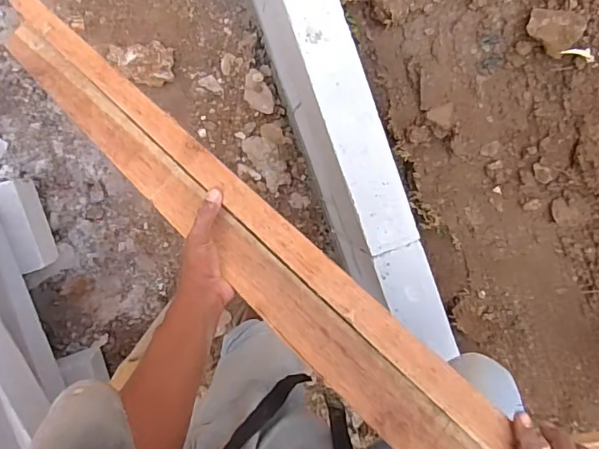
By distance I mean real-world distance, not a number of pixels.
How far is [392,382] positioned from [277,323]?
12.9 centimetres

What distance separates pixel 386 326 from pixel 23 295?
81.1 cm

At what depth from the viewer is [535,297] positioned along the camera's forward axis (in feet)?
4.193

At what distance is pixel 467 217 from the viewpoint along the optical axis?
1.252 metres

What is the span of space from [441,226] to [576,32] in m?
0.562

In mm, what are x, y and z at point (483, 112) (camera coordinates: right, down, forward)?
(427, -267, 1110)

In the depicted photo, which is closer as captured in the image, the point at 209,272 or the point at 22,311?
the point at 209,272

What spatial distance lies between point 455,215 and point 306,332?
0.852 m

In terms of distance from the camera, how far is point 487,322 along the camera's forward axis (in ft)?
4.362

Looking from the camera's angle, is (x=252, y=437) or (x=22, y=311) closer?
(x=252, y=437)

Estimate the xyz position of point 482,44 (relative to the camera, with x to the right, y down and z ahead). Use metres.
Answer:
(0.410, -0.407, 1.054)

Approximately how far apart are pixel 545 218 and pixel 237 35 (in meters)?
0.891

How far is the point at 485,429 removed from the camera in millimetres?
459

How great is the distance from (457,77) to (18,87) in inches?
41.59

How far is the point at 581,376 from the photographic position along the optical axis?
130.6 cm

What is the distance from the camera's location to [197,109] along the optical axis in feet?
4.045

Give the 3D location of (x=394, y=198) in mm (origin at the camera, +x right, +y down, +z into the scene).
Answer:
(173, -53, 893)

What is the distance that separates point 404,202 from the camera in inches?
35.20

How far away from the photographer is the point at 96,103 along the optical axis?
667 mm

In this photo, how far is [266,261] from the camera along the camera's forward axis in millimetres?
554
